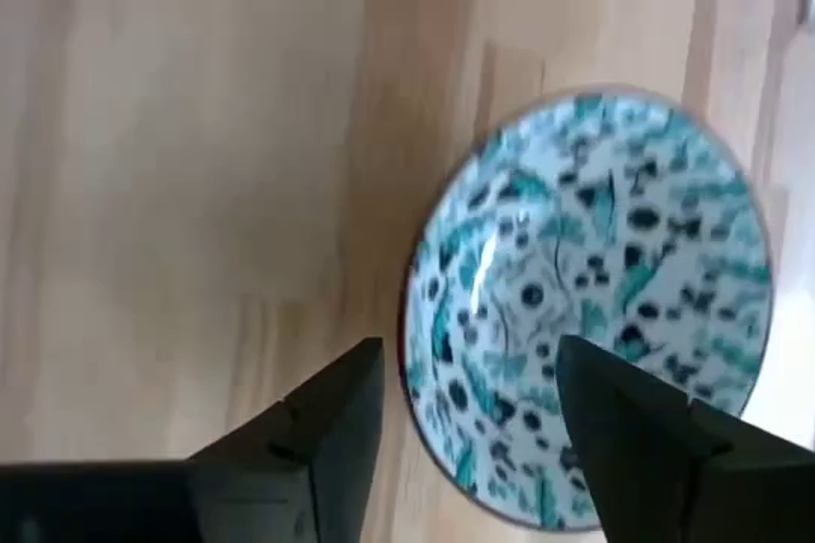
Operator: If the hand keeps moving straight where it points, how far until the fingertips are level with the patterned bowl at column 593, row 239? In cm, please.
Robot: 7.1
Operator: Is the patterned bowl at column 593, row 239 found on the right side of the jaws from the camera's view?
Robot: Yep
